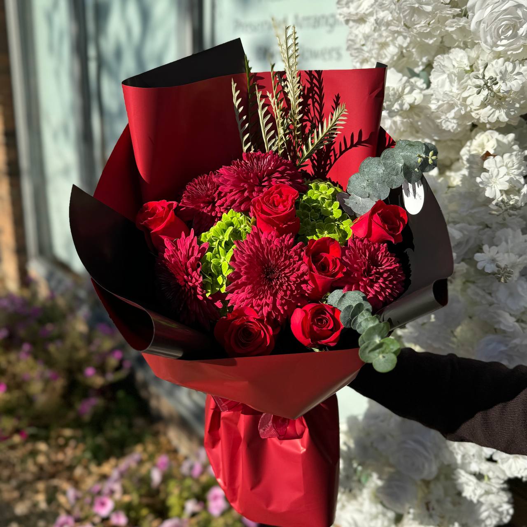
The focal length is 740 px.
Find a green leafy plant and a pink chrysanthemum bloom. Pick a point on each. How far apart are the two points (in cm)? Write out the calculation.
Green leafy plant: at (389, 173), depth: about 87.6 cm
Pink chrysanthemum bloom: at (186, 280), depth: about 89.2 cm
Offset in the image plane: about 27.2 cm
Depth offset = 89.2 - 87.6 = 1.6 cm
Distance = sqrt(offset in the image plane^2 + depth offset^2) = sqrt(27.2^2 + 1.6^2) = 27.2 cm
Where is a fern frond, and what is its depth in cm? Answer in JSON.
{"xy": [292, 79], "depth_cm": 92.9}
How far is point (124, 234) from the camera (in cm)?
92.6
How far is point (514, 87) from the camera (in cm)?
100.4
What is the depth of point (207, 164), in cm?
102.9
